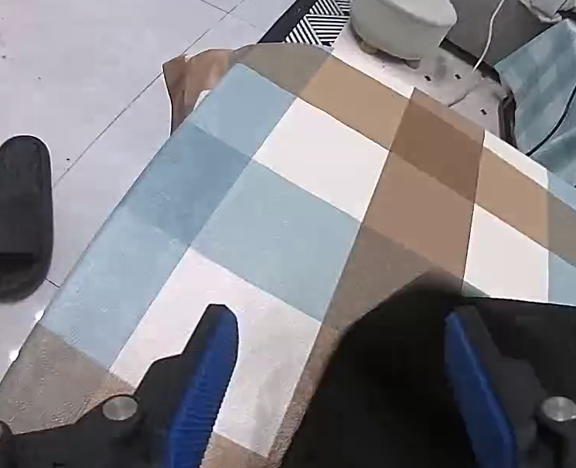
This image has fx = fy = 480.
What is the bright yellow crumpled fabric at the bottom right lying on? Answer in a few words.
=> The fabric is black, on a checked surface
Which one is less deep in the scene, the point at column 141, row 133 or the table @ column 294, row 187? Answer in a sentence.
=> The closer one is the table @ column 294, row 187.
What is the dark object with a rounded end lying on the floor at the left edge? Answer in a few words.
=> A slipper or slide sandal
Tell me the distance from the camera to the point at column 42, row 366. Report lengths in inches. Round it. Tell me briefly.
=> Roughly 6 in from the viewpoint.
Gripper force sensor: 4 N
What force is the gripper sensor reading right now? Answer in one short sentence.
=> The gripper force sensor reads 4 N.
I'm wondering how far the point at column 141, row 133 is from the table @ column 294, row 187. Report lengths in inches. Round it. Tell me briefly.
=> Around 27 in, point to point.
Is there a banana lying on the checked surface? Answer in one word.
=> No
